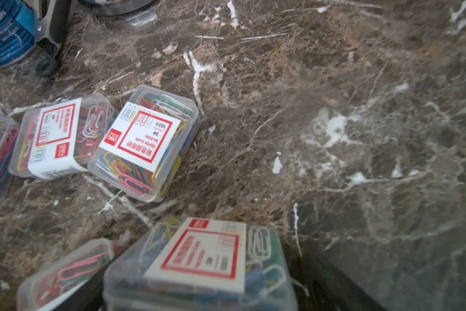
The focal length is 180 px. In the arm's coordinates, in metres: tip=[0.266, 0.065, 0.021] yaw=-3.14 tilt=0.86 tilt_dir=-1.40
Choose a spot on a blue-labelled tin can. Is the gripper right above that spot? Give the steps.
Blue-labelled tin can: pixel (11, 38)
Going straight down, the gripper lands at: (225, 254)
Offset right in the picture ≈ -0.234 m
Offset up in the picture ≈ 0.194 m
Picture right, in the arm's axes = (cos(yaw), sin(yaw)) = (cos(-3.14), sin(-3.14)) = (-1.000, -0.002)
Picture up, in the arm's axes = (-sin(yaw), cos(yaw)) = (0.002, -1.000)
Move = offset right × picture right + offset up × picture up = -0.234 × (-1.000, -0.002) + 0.194 × (0.002, -1.000) = (0.234, -0.194) m
Goal = tip + move = (0.266, 0.065) + (0.234, -0.194) = (0.500, -0.129) m
Length of the move = √(0.234² + (-0.194)²) = 0.304 m
Lined up (within 0.02 m)? 0.304 ≥ 0.02, so no
